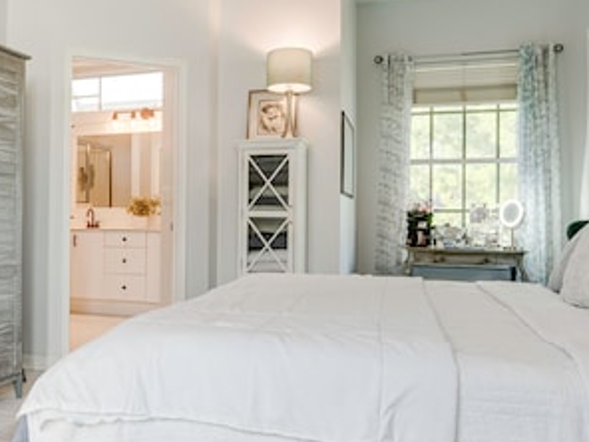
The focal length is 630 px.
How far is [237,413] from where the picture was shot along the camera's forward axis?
143 cm

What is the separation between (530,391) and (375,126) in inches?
174

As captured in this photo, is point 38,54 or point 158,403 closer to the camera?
point 158,403

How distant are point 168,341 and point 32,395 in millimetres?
359

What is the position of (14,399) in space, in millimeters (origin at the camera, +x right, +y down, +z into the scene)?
(-1462, 941, 3092)

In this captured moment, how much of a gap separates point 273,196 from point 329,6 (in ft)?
4.28

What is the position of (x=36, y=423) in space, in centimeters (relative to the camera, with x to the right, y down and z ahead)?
(-63, 50, 145)

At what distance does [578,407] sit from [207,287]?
315 centimetres

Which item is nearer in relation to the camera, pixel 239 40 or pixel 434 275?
pixel 239 40

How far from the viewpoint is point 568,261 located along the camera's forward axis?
2.88 m

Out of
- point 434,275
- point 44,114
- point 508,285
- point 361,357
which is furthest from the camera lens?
point 434,275

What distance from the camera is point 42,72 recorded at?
12.5 feet

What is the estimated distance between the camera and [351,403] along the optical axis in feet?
4.59

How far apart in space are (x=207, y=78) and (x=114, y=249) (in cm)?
258

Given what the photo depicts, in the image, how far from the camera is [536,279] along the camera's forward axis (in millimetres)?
5383

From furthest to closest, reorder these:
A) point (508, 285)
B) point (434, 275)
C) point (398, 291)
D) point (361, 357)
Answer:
point (434, 275), point (508, 285), point (398, 291), point (361, 357)

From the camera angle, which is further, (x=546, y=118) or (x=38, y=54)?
(x=546, y=118)

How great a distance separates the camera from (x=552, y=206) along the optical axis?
5.42 meters

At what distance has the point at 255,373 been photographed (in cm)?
143

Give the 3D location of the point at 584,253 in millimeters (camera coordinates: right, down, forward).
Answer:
(1021, 121, 2563)

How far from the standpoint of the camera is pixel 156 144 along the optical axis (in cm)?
659

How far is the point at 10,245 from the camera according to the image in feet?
10.1

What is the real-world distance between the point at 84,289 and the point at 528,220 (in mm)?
4057
